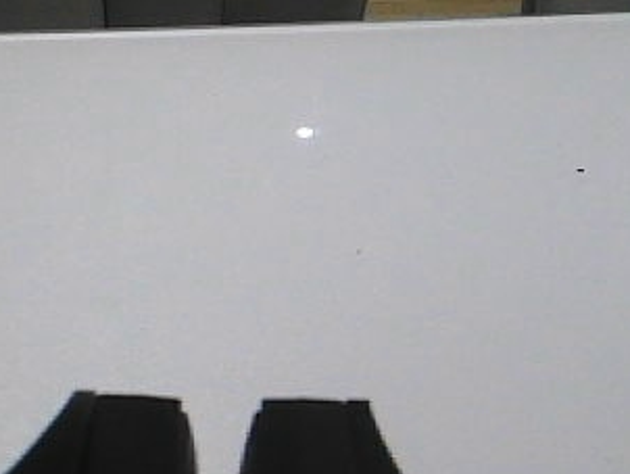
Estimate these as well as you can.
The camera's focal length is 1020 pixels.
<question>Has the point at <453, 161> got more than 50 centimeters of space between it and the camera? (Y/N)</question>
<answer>Y</answer>
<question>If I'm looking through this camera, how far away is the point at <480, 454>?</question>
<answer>Around 50.9 centimeters</answer>
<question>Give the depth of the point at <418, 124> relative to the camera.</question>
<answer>Around 70.7 centimeters</answer>
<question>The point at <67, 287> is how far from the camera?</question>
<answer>Around 57.5 centimeters</answer>
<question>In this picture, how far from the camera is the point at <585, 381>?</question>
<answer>Around 54.7 centimeters</answer>
